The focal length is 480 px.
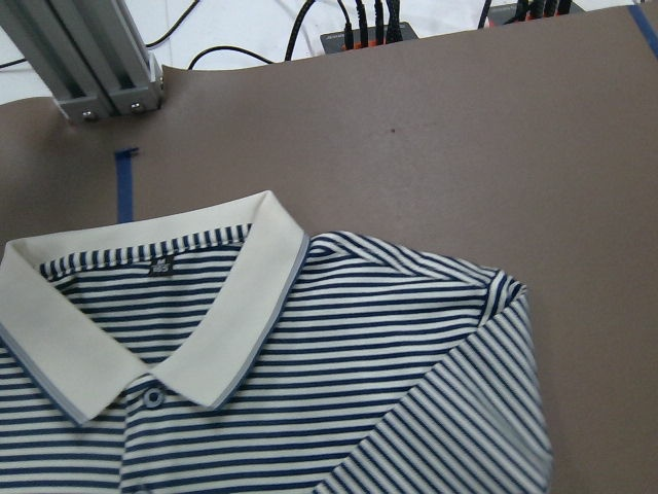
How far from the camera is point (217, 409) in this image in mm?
257

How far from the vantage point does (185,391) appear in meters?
0.262

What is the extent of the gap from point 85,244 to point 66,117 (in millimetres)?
107

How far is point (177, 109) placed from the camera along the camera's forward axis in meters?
0.342

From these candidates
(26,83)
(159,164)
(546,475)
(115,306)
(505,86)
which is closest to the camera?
(546,475)

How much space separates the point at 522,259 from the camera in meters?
0.296

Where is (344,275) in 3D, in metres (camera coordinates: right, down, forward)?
(0.009, 0.018, 0.291)

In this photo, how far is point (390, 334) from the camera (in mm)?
277

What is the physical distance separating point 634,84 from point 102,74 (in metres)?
0.374

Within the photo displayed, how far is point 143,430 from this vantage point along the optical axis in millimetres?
255

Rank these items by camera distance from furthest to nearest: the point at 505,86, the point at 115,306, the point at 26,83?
the point at 26,83 > the point at 505,86 > the point at 115,306

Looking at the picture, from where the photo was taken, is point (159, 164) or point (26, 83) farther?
point (26, 83)

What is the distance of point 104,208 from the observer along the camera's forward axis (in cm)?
31.5

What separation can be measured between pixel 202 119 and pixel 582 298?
0.277m

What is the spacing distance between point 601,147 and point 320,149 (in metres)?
0.194

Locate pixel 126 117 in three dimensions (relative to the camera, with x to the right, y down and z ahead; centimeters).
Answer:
(-14.5, -9.1, 33.9)

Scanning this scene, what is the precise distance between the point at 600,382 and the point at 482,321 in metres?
0.071

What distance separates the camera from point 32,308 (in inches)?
11.18

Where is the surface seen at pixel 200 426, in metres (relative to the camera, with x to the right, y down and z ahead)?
(-0.071, 0.099, 0.259)

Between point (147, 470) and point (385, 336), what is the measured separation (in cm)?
14.5

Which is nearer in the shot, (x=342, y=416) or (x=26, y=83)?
(x=342, y=416)

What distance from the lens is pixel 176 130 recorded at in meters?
0.337
